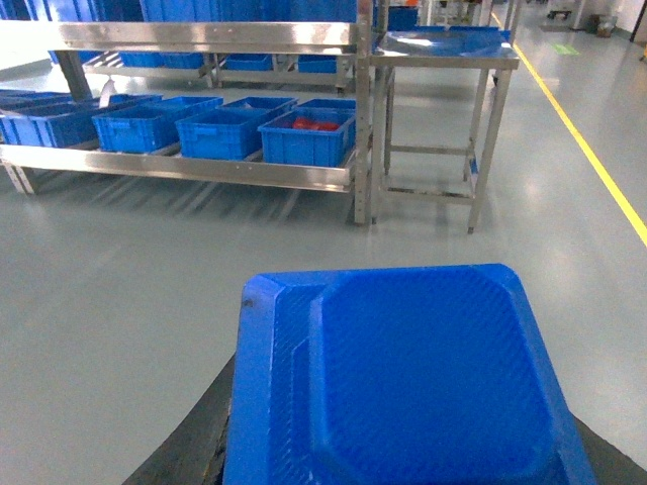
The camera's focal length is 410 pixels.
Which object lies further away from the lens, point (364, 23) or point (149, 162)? point (149, 162)
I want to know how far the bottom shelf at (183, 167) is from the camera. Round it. 186 cm
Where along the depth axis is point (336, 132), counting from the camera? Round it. 166 cm
